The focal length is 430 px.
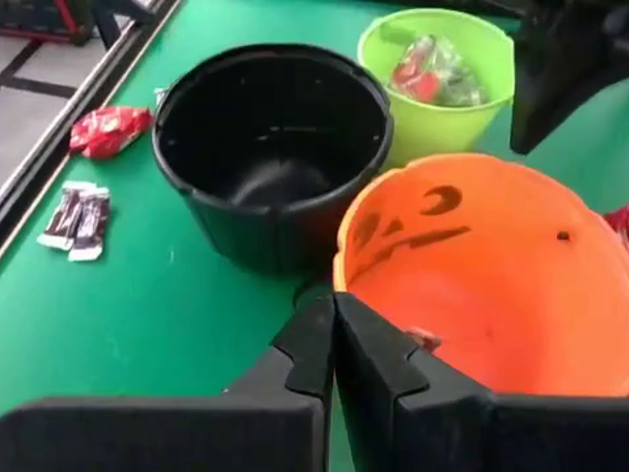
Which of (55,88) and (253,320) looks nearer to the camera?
(253,320)

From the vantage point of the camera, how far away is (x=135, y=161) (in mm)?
463

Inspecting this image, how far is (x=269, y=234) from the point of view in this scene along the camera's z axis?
29.1cm

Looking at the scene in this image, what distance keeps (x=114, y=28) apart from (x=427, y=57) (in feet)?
1.529

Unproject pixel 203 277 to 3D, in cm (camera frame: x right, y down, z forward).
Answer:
(-10.3, 3.8, 39.0)

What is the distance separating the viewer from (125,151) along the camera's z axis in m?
0.471

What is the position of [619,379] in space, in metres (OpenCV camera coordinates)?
(0.156, 0.074, 0.222)

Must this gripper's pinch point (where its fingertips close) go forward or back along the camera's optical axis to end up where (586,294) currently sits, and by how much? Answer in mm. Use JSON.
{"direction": "forward", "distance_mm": 165}

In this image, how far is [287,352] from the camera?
7.2cm

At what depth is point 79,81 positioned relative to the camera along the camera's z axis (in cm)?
182.5

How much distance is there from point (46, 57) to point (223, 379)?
2.186 metres

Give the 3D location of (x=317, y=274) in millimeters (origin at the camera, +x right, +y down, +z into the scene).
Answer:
(2, 35, 385)

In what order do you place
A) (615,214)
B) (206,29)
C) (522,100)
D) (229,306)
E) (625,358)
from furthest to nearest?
1. (206,29)
2. (615,214)
3. (229,306)
4. (522,100)
5. (625,358)

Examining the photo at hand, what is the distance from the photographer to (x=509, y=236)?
0.322 m

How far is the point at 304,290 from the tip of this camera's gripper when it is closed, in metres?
0.276

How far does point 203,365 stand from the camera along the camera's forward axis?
34.8 cm

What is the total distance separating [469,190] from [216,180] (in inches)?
8.96

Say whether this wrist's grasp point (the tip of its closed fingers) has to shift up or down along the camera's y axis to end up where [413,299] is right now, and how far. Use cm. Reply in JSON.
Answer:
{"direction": "down", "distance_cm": 3.5}

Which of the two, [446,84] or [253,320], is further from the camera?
[446,84]

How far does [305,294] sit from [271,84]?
188 millimetres

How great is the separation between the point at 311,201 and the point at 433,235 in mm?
127

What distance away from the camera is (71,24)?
6.003ft

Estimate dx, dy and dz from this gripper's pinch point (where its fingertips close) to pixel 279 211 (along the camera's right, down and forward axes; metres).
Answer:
(-0.028, -0.035, 0.158)

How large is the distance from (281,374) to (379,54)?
1.338ft

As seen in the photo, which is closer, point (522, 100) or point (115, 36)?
point (522, 100)

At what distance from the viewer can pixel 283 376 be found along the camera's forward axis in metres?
0.064

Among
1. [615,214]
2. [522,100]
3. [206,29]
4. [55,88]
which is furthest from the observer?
[55,88]
